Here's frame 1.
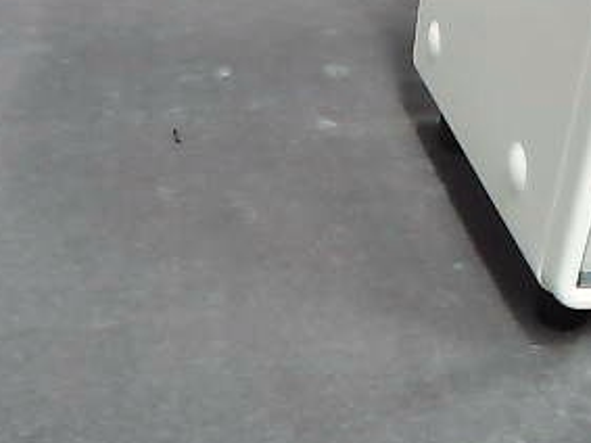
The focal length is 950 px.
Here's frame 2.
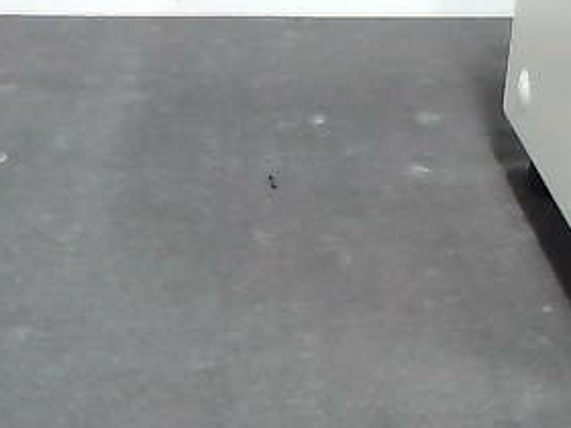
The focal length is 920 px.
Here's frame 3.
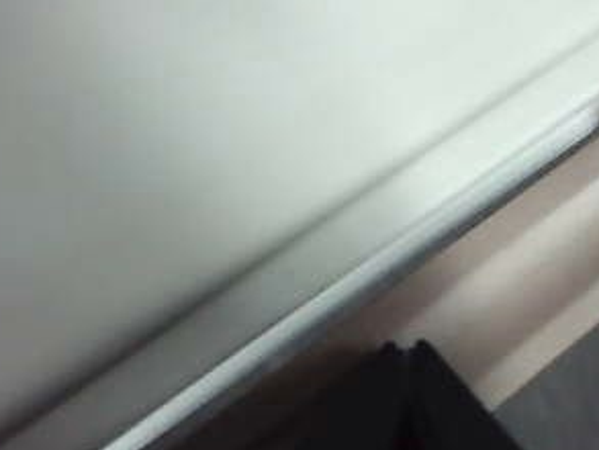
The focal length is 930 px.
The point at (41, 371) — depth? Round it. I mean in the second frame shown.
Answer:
About 35 centimeters.
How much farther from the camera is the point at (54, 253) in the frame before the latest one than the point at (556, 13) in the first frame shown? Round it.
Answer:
12 centimeters.
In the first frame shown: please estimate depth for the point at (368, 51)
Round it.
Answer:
About 59 centimeters.
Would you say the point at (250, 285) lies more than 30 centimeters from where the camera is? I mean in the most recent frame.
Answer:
No.
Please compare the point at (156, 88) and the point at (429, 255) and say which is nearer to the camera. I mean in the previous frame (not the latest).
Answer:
The point at (429, 255).
